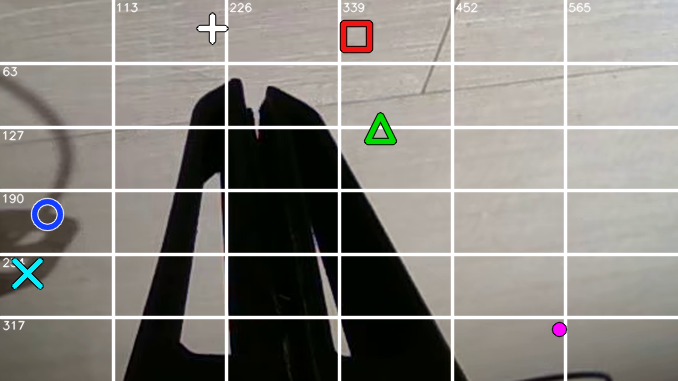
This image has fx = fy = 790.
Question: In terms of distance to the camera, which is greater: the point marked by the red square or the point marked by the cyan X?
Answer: point marked by the cyan X

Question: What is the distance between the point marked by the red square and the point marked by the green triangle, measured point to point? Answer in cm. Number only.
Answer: 7.6

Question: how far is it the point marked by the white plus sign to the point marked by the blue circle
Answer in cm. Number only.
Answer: 14.6

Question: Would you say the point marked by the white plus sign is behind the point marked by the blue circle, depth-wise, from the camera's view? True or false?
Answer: false

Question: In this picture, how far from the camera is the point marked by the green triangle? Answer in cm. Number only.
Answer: 40.2

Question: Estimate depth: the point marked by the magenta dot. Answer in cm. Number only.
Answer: 73.3

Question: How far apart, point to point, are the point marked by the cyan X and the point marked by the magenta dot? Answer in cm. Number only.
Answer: 47.5

